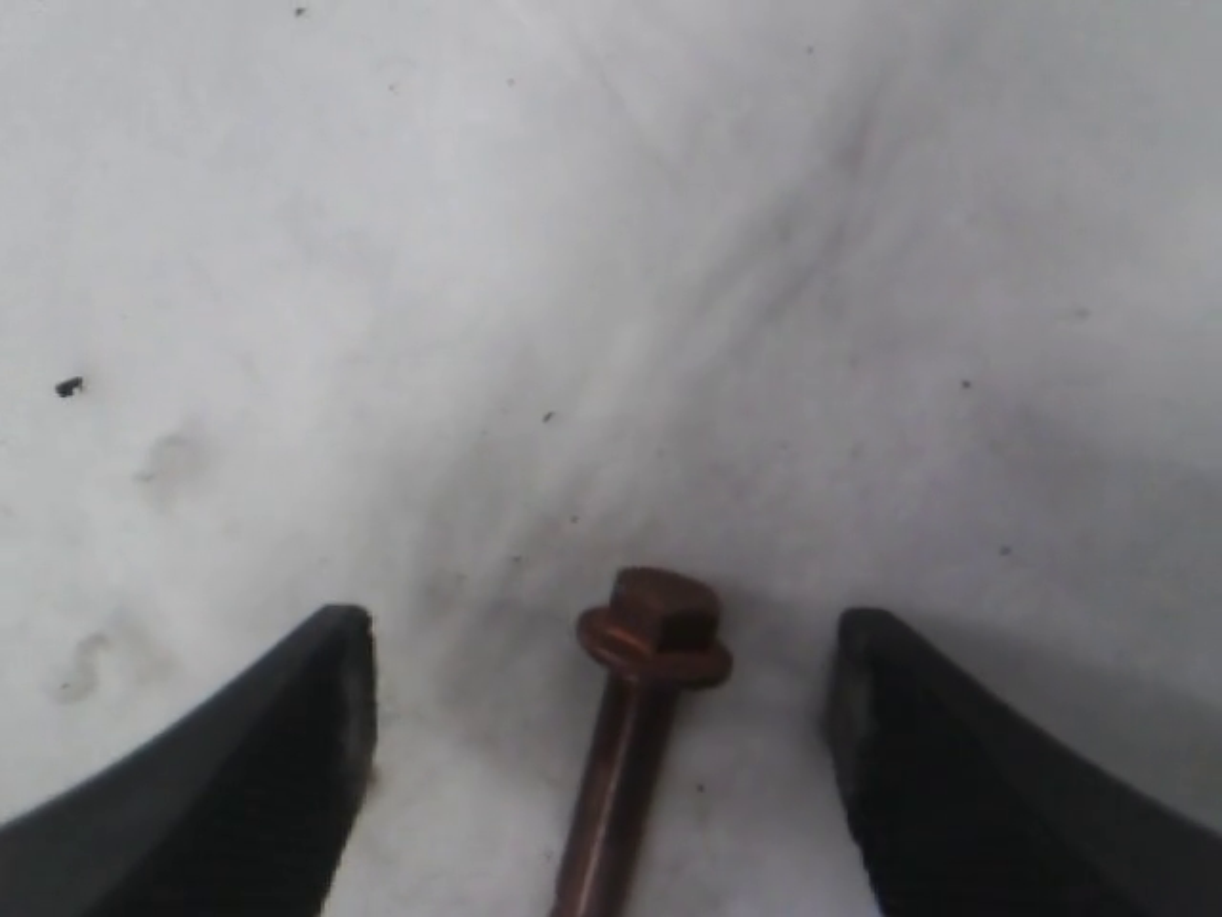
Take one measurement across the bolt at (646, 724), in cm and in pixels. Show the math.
Actual span ~ 4.3 cm
Opposite edges: (633, 875), (661, 569)
Span in pixels = sqrt((661 - 633)**2 + (875 - 569)**2) = 307 px
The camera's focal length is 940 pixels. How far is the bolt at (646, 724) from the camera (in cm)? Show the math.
Depth = focal length * actual span / span in pixels = 940 * 4.3 / 307 = 13.2 cm
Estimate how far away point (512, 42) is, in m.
0.14
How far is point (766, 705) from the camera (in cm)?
12.9
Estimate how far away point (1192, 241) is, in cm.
11.7
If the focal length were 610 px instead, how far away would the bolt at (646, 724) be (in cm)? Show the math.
Depth = focal length * actual span / span in pixels = 610 * 4.3 / 307 = 8.5 cm
